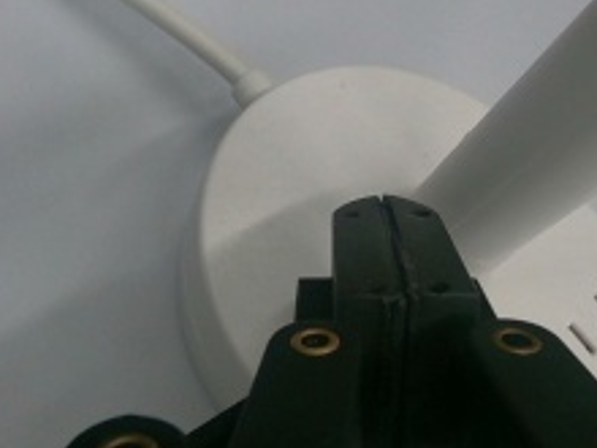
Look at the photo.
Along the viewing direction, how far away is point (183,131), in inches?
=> 6.2
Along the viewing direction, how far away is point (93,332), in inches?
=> 5.0
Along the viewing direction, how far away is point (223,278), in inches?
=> 4.3
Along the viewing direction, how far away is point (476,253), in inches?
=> 3.8
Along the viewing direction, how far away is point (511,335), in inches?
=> 2.8
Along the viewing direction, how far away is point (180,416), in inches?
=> 4.9
